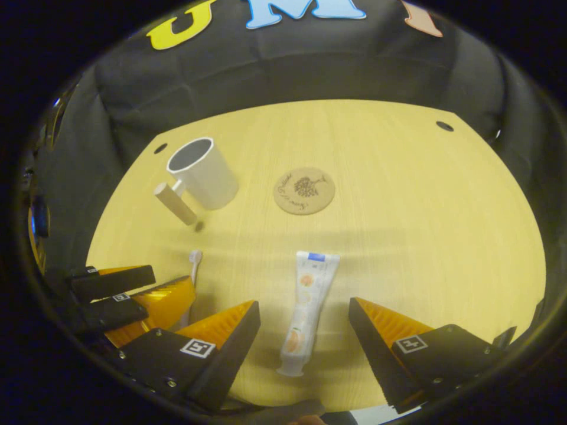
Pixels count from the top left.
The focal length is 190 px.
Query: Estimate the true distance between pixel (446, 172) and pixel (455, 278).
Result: Approx. 8.7 in
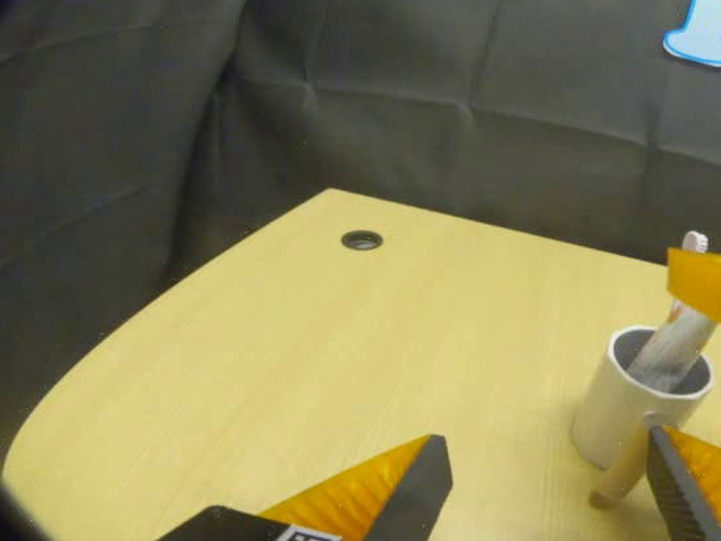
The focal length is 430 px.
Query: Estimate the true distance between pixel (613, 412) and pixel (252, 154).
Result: Approx. 38.7 in
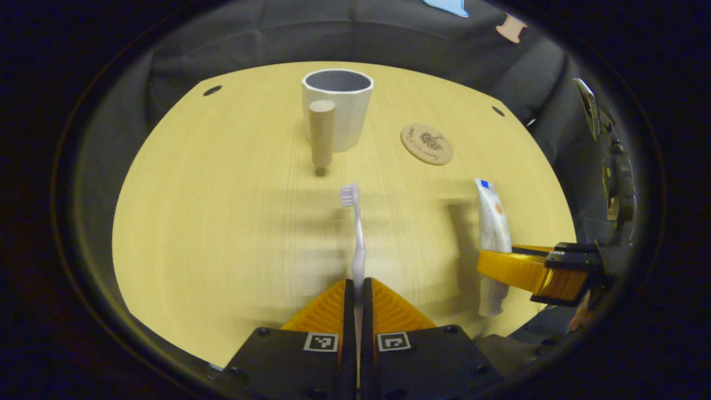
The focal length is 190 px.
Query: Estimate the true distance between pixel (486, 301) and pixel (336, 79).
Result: Approx. 13.3 in
